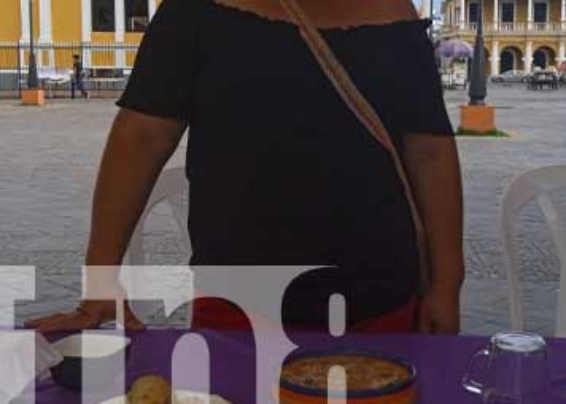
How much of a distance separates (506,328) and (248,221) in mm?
2955

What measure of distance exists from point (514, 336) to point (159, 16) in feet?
3.29

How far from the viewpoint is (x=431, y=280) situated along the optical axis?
217 cm

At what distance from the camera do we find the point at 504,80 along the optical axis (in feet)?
191

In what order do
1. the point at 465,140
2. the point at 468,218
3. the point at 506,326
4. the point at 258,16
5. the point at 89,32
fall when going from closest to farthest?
1. the point at 258,16
2. the point at 506,326
3. the point at 468,218
4. the point at 465,140
5. the point at 89,32

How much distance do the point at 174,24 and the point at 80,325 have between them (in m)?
0.66

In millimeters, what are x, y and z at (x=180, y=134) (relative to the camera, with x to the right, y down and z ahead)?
(-222, -147, 2076)

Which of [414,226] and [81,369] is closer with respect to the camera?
[81,369]

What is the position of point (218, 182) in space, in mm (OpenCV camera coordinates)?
(-136, -42, 2034)

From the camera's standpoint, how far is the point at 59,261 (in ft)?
20.9

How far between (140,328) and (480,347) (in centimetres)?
73

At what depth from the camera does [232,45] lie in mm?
2006

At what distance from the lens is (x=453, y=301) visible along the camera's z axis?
84.7 inches

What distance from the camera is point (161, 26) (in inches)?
80.6

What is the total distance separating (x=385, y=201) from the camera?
6.70 feet

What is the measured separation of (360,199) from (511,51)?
79160mm

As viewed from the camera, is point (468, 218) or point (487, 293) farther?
point (468, 218)

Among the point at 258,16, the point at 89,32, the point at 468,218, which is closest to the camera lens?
the point at 258,16

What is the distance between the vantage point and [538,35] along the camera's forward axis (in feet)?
248

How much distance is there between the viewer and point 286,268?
2046 mm

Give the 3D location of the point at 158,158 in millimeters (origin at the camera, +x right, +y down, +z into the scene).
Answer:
(-268, -94, 2065)

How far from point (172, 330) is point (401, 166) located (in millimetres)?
631

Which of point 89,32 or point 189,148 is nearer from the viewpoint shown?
point 189,148
